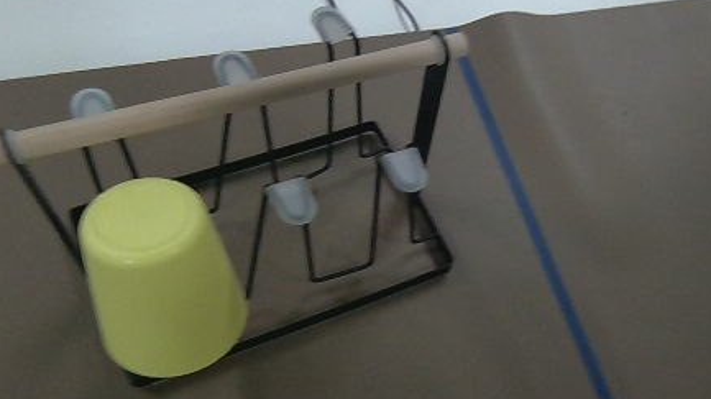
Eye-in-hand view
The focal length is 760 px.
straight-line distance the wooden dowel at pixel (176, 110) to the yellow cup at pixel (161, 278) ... 3 in
